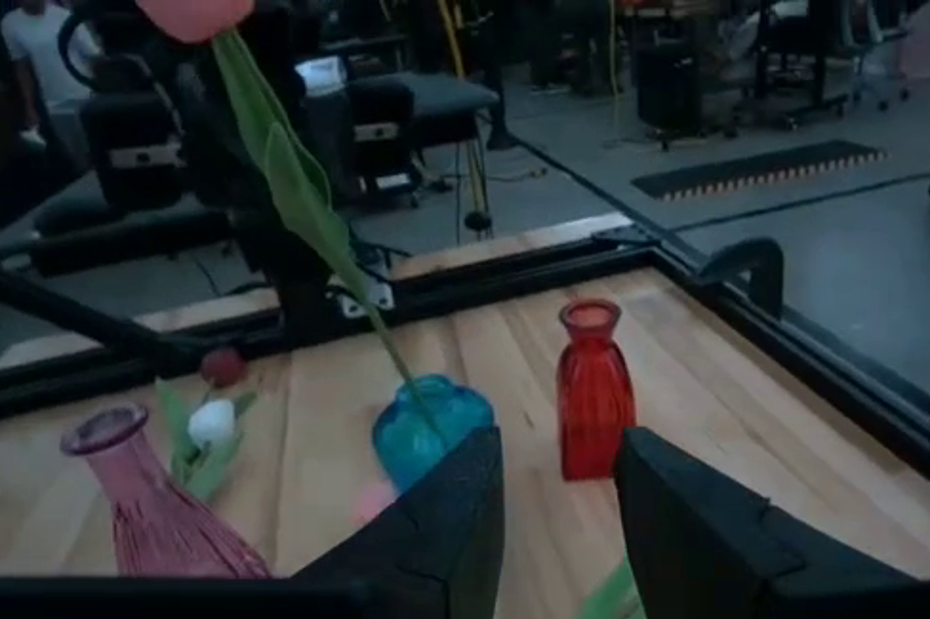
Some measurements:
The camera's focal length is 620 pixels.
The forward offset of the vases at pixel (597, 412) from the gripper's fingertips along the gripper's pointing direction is 25.2 cm.
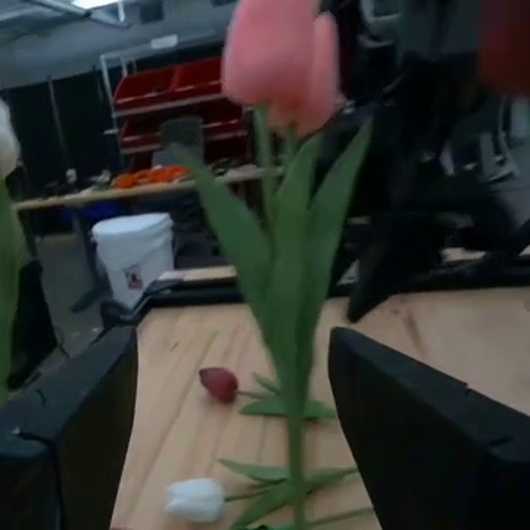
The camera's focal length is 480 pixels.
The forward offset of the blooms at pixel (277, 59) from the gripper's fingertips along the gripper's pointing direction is 8.4 cm.
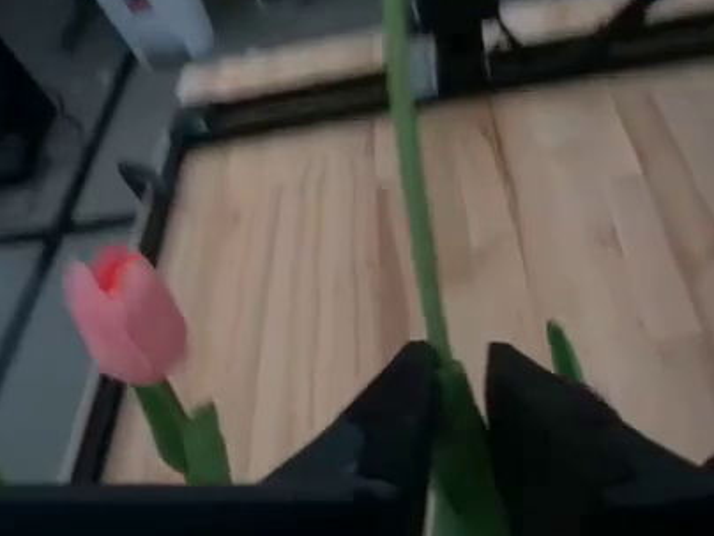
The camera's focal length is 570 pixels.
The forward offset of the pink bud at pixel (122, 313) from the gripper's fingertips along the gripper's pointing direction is 5.5 cm.
